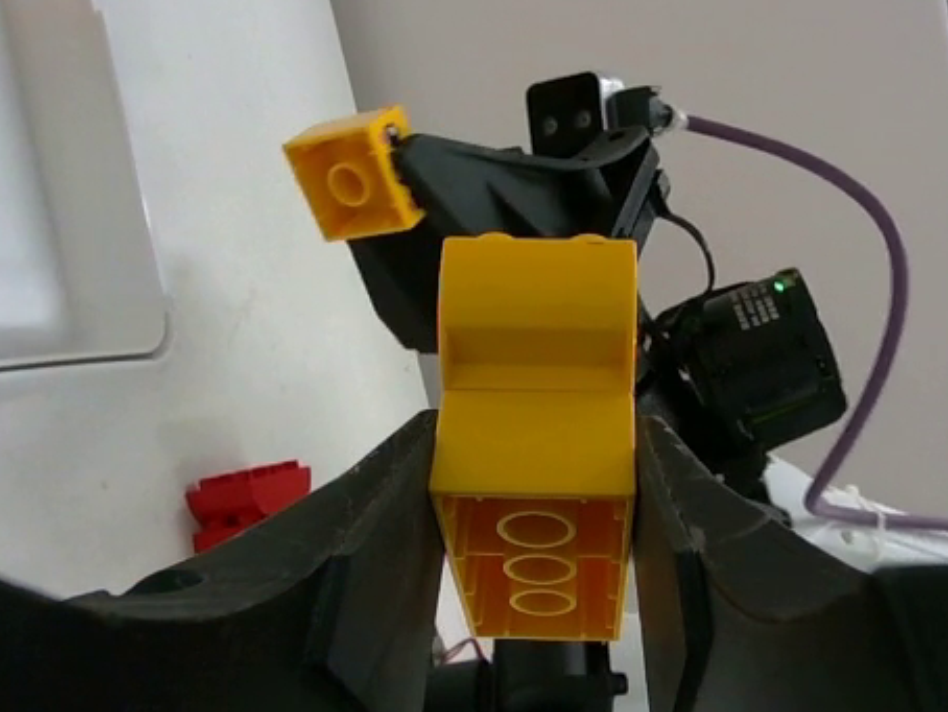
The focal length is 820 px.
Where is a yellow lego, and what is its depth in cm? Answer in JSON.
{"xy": [539, 316], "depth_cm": 13.2}
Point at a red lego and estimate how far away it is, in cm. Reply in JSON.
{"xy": [228, 504], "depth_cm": 36.3}
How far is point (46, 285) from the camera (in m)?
0.299
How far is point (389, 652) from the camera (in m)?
0.099
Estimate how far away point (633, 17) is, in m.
0.741
